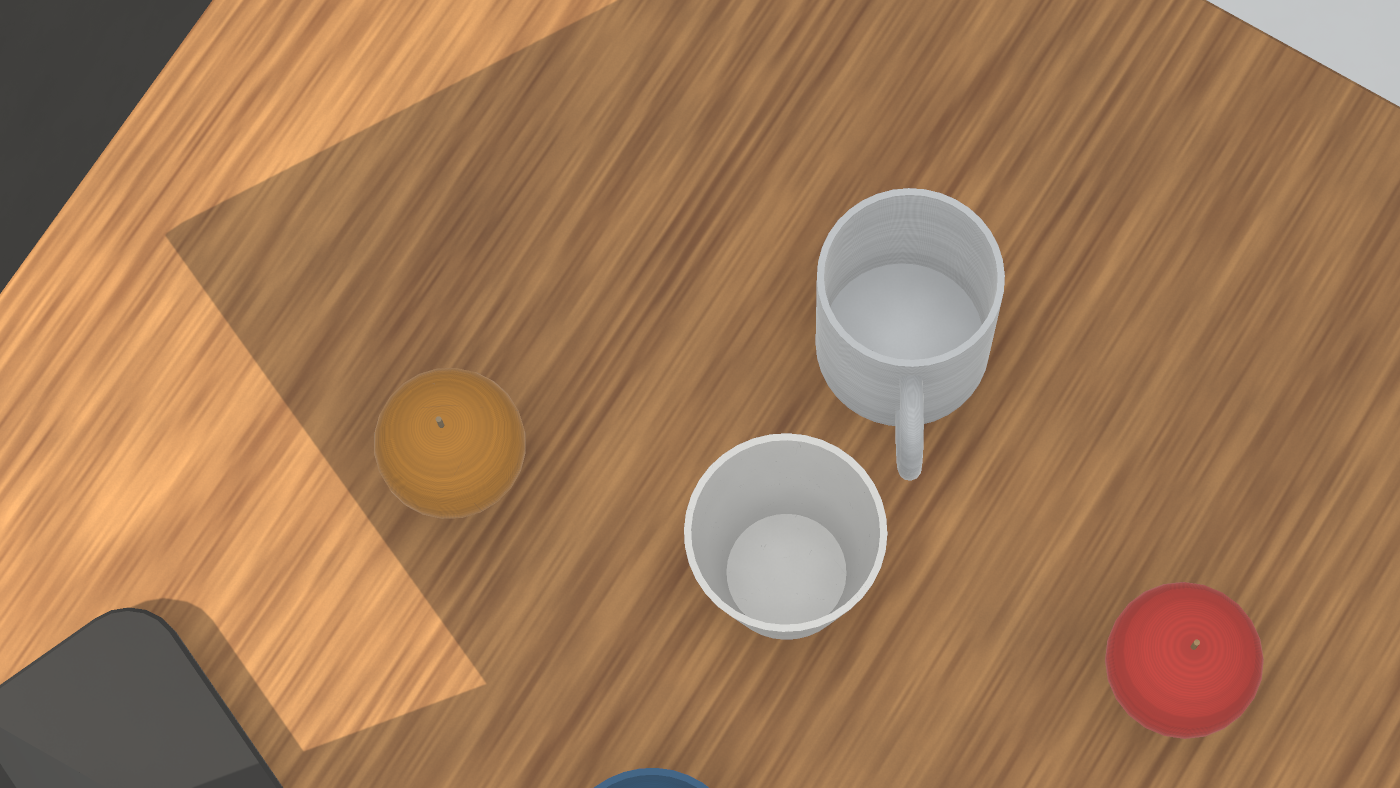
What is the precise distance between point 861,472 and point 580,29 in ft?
0.925

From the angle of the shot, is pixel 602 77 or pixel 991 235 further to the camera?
pixel 602 77

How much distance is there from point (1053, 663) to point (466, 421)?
0.912 ft

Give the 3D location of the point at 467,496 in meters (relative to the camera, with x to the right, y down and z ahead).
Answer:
(-0.101, 0.044, 1.218)

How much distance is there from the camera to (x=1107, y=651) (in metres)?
1.201

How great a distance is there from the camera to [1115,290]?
1281mm

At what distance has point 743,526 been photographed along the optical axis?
1.248 meters

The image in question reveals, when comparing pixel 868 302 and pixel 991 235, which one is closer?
pixel 991 235

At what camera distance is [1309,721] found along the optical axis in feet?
4.019

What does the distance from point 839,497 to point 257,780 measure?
28.1 centimetres

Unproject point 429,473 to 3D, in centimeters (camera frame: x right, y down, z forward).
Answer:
(-11.6, 3.4, 121.1)

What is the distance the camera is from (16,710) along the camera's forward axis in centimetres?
123.6

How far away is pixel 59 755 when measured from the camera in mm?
1230

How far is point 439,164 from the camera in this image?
1.308 meters

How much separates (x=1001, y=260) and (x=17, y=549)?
459mm

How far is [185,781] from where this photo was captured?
1.225m
